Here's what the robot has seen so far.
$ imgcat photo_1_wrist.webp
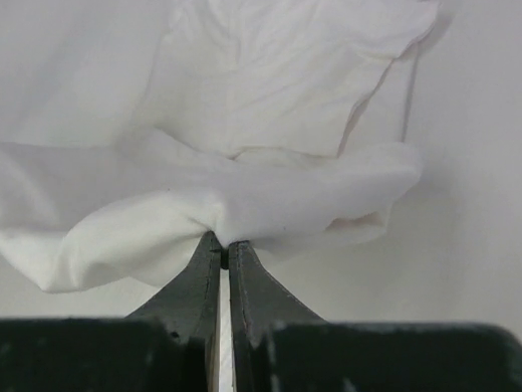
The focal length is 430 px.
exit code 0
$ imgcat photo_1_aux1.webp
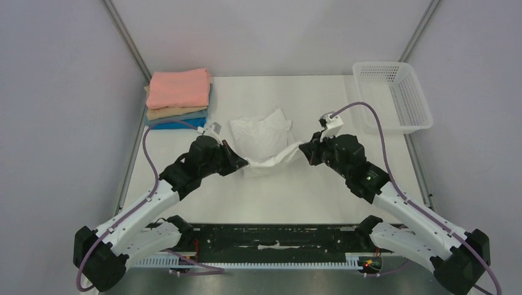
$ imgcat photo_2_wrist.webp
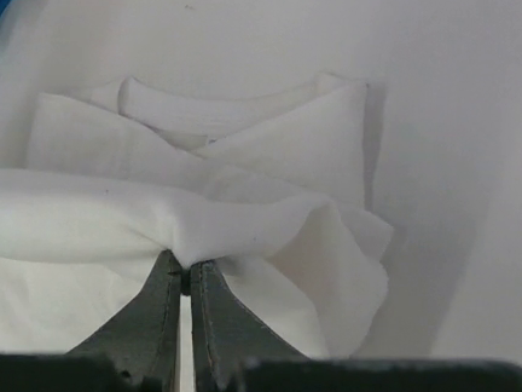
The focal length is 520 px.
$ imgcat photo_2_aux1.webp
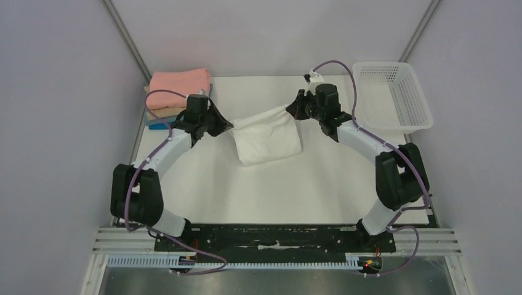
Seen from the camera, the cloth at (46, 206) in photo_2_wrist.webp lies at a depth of 17 cm.
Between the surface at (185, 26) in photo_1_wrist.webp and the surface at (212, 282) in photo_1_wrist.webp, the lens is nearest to the surface at (212, 282) in photo_1_wrist.webp.
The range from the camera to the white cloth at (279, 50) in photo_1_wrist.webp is 39 cm.
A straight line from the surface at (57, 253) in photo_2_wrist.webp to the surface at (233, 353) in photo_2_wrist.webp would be 12 cm long.
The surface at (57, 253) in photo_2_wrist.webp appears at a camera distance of 17 cm.
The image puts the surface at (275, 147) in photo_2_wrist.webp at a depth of 32 cm.
